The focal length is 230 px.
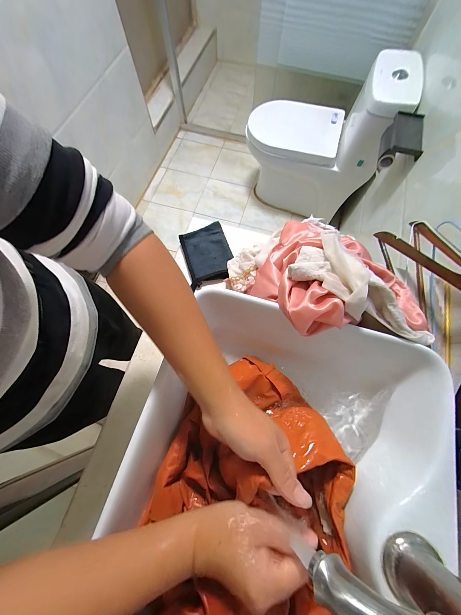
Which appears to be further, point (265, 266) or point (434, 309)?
point (434, 309)

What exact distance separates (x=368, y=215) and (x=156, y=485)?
1.358 metres

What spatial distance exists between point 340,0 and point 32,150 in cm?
177.5

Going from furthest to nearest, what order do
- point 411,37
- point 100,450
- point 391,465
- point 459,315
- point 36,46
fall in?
1. point 411,37
2. point 36,46
3. point 459,315
4. point 100,450
5. point 391,465

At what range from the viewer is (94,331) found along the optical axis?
1.379 ft

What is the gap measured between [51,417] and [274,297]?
1.308ft

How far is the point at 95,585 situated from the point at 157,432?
0.138 m

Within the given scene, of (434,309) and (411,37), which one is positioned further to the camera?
(411,37)

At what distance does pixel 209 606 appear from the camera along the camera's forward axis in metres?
0.220

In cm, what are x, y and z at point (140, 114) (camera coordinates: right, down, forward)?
(-42.8, -91.9, 111.4)

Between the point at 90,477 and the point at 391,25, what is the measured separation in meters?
2.052

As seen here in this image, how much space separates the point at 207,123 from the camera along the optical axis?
5.420 feet

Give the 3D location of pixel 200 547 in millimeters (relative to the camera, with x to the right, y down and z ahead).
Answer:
(-27, 217, 211)

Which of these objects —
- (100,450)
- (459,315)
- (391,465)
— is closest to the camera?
(391,465)

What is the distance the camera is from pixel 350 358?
0.361 meters

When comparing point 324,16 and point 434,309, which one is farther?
point 324,16

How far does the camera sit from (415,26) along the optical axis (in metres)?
1.031

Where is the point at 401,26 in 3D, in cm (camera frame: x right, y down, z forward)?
(76.4, -125.7, 104.8)

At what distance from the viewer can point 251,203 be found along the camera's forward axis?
1474 millimetres

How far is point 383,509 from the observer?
0.898 ft

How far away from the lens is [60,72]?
76.3 cm

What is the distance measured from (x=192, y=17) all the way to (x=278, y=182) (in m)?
1.045

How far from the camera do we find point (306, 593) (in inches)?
10.59
